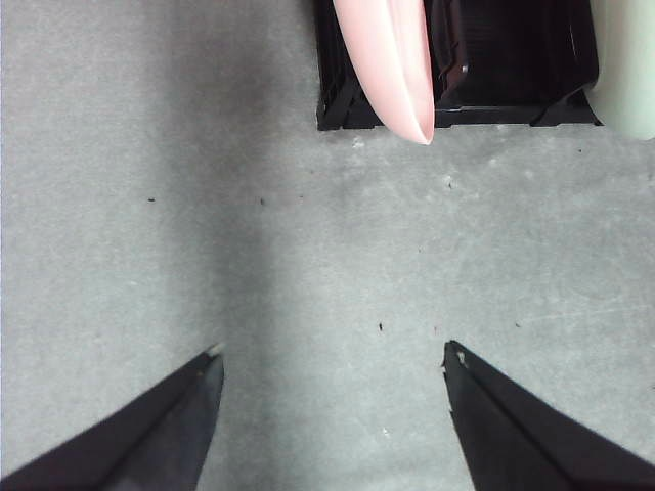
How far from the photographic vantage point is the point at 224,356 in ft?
1.023

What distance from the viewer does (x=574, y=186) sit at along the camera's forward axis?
1.270 feet

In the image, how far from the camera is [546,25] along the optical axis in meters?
0.355

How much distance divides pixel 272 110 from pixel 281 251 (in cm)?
10.2

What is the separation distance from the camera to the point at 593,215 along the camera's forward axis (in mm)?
388

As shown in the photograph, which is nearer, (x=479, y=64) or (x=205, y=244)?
(x=205, y=244)

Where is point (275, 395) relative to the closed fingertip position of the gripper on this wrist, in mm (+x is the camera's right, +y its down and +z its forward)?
(-41, 72, 194)

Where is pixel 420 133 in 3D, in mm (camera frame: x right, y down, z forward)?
(46, -61, 250)

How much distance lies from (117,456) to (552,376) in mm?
359

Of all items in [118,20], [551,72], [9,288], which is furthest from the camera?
[551,72]

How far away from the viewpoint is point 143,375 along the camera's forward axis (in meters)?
0.300

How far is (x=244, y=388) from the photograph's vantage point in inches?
12.30

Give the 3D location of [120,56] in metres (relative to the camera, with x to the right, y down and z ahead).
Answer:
(-0.146, -0.129, 0.317)

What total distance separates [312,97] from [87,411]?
26.0cm

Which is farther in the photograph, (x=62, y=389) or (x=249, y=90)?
(x=249, y=90)

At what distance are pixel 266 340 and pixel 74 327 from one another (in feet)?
0.395

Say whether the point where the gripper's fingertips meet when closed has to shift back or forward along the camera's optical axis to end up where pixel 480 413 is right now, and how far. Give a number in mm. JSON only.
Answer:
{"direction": "back", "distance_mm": 26}

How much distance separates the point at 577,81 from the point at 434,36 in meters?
0.102

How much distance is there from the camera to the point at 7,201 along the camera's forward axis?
29.3 centimetres

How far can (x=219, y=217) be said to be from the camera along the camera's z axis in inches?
12.64

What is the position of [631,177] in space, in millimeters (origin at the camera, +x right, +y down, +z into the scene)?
(255, -59, 401)

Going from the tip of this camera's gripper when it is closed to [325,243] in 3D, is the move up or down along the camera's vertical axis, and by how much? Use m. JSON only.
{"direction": "up", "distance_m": 0.031}

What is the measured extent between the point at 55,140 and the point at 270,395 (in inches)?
8.61

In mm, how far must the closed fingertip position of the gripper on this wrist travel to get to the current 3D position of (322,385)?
212

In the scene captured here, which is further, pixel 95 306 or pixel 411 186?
pixel 411 186

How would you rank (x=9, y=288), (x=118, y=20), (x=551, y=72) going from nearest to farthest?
(x=9, y=288) → (x=118, y=20) → (x=551, y=72)

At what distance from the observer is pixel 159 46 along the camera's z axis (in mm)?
324
